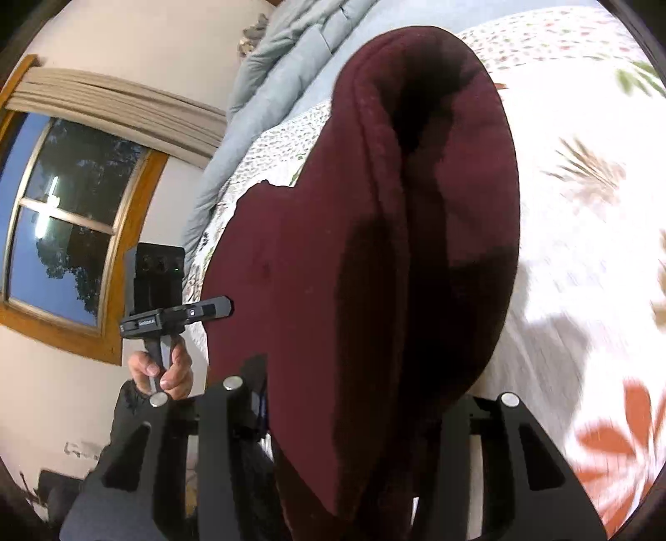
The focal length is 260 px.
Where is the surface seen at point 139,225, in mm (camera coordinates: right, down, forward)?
(-1260, -312, 1280)

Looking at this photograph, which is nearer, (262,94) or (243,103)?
(262,94)

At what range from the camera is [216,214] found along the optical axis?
34.58 inches

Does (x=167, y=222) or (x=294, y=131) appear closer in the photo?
(x=294, y=131)

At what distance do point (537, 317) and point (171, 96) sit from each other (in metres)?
1.881

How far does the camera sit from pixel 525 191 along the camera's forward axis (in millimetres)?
152

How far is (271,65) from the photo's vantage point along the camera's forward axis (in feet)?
2.538

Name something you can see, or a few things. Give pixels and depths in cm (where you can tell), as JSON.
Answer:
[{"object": "window", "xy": [63, 217]}, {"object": "pants", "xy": [375, 250]}, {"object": "grey duvet", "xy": [275, 71], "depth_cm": 68.6}]

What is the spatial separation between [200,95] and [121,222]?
1.038 m

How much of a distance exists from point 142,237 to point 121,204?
0.292 m

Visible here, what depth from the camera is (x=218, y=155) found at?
82.0cm

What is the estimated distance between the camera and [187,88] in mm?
1214

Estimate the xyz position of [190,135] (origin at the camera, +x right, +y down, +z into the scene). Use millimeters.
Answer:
(-897, -865, 1236)

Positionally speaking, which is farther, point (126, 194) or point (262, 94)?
point (126, 194)

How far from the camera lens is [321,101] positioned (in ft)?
1.754

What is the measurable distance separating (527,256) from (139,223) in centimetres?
183.0

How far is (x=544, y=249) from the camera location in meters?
0.135

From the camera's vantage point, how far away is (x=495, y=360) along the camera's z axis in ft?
0.487
